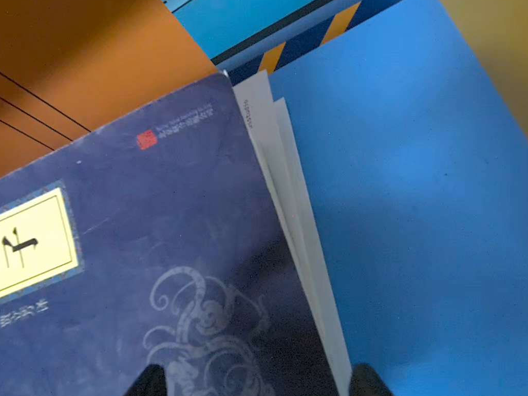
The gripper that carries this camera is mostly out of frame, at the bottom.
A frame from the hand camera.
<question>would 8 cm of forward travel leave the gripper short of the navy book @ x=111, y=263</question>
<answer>no</answer>
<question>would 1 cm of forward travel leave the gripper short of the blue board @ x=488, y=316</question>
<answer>yes</answer>
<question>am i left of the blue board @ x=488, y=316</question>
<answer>yes</answer>
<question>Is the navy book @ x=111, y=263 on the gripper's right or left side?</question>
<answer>Should be left.</answer>
